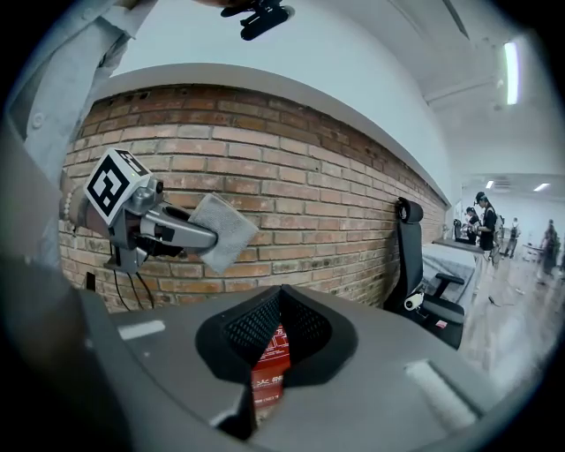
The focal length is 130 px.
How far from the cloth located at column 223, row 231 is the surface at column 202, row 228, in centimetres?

3.2 cm

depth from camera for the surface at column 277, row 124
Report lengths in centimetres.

44.5 cm

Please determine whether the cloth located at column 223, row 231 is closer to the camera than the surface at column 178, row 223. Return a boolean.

false

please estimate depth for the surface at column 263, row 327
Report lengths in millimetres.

81 mm

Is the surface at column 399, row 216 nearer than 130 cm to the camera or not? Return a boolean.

true

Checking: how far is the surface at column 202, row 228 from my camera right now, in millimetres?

177 mm

